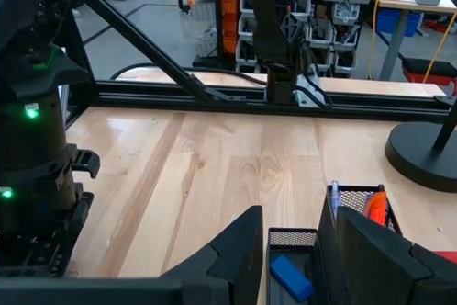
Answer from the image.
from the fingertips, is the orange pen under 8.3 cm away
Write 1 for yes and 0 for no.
0

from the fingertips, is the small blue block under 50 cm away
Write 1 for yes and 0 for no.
1

